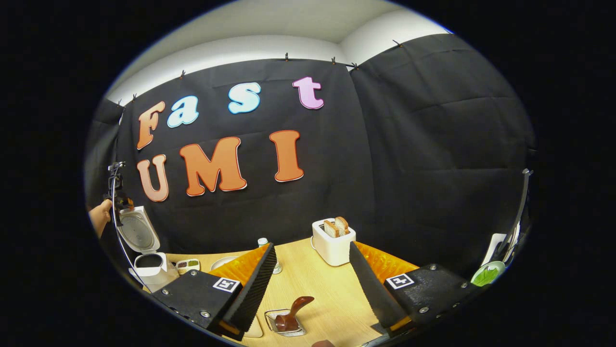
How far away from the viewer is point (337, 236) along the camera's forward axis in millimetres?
491

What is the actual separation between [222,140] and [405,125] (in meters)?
0.99

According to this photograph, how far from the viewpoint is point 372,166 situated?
3.087ft

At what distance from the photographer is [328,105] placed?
87.8 cm

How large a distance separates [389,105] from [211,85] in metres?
1.11

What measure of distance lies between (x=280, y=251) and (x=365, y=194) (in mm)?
663

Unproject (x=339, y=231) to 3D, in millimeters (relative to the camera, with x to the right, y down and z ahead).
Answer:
(102, 211, 495)

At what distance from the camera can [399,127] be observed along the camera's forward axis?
724 millimetres

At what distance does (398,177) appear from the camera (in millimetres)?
765

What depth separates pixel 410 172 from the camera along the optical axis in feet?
2.26

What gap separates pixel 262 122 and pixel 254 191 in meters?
0.42

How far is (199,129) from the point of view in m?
0.66

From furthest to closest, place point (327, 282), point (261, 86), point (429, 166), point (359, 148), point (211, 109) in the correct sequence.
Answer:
1. point (359, 148)
2. point (261, 86)
3. point (211, 109)
4. point (429, 166)
5. point (327, 282)

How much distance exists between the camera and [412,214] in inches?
26.50

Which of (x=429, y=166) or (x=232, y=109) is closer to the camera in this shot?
(x=429, y=166)

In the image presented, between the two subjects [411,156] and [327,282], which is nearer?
[327,282]

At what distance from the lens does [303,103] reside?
0.83 meters

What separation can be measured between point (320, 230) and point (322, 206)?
0.33 metres

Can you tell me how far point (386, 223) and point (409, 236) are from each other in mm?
185

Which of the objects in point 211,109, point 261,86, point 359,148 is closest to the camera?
point 211,109

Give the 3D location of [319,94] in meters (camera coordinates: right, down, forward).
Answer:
(0.067, -0.600, 0.861)

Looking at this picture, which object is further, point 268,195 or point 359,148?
point 359,148

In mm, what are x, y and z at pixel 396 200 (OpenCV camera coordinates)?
(498, 152, 776)
